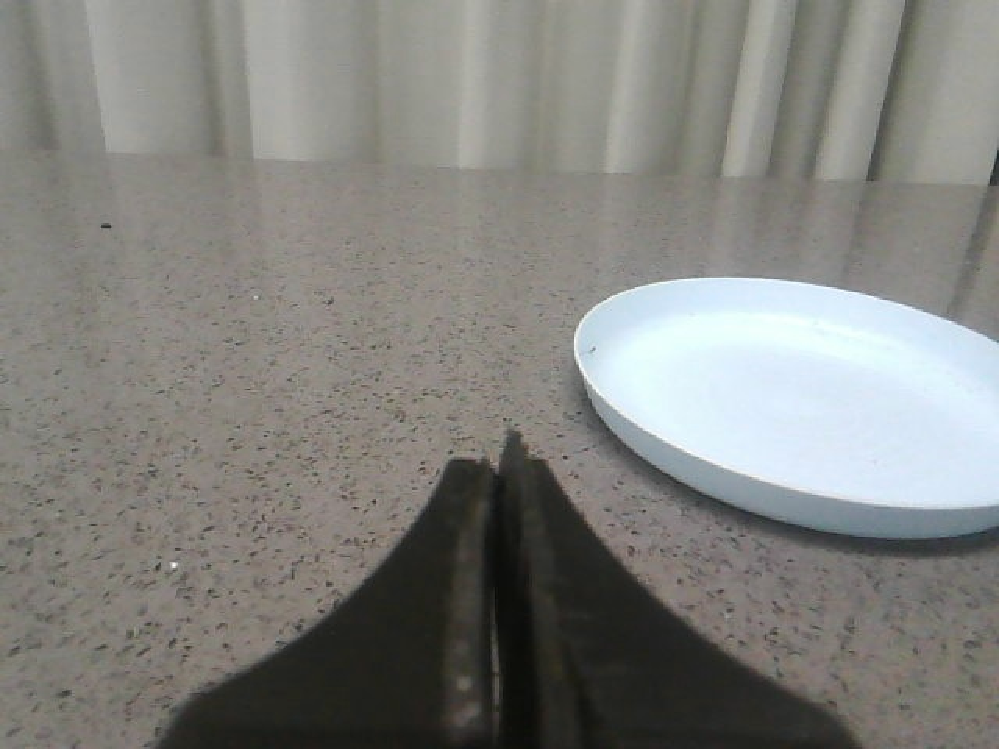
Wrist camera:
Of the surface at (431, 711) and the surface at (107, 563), the surface at (431, 711) is higher.
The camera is 15.2 centimeters above the work surface.
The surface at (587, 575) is 9.4 centimeters above the work surface.
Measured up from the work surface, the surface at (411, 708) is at 10.2 centimeters.
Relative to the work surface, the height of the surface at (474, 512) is 9.0 centimeters.
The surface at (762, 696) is 10.1 centimeters above the work surface.
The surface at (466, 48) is 9.8 centimeters above the work surface.
